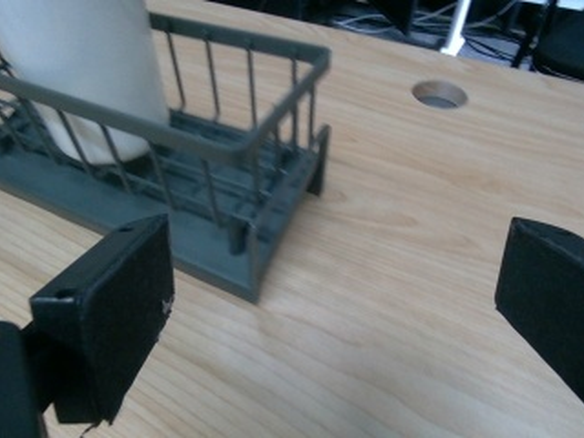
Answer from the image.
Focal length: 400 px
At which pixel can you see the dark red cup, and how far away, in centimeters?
Dark red cup not found
